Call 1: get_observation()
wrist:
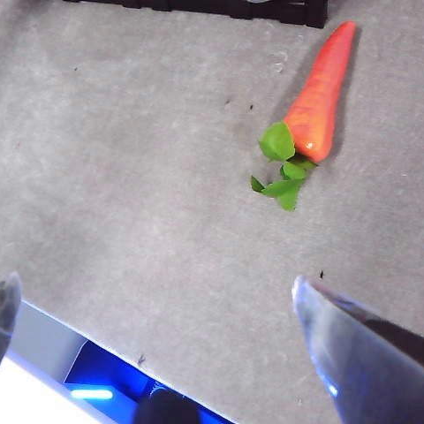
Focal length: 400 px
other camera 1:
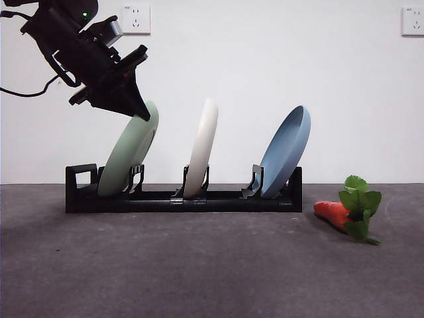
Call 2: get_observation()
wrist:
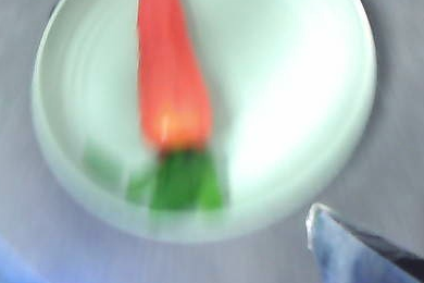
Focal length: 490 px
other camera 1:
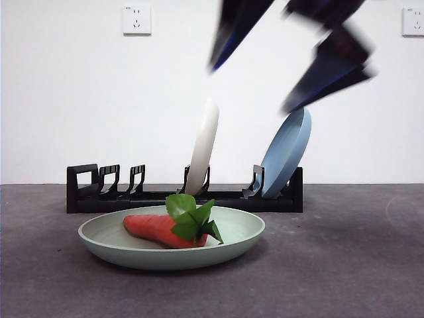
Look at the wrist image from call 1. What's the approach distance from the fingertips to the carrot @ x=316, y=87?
The carrot @ x=316, y=87 is 0.228 metres ahead.
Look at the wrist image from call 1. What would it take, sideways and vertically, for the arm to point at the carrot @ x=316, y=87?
I'd say 0.129 metres to the right and 0.048 metres up.
